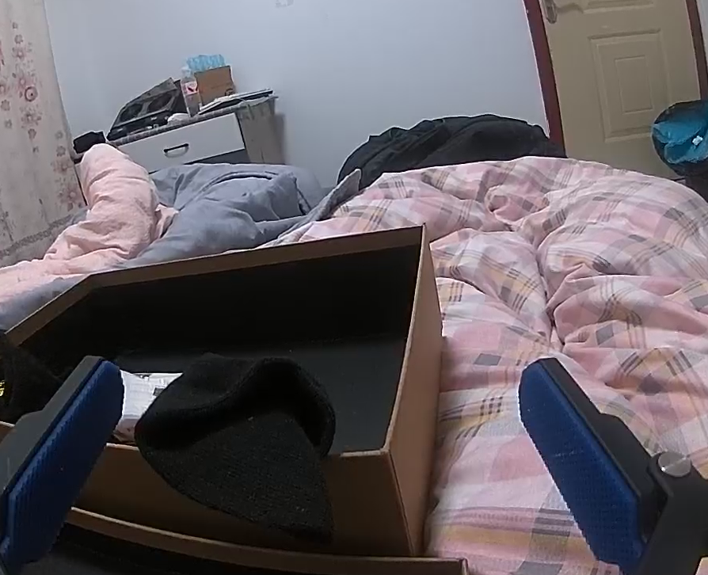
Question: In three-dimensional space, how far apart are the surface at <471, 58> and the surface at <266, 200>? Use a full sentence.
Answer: The estimated distance from the surface at <266, 200> to the surface at <471, 58> is 1622mm.

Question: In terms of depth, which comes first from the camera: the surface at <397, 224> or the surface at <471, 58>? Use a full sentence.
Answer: The surface at <397, 224> and the surface at <471, 58> differ in depth, and the closer of them is the surface at <397, 224>.

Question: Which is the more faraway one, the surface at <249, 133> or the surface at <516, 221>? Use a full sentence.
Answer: From the camera's viewpoint, the farther of the surface at <249, 133> and the surface at <516, 221> is the surface at <249, 133>.

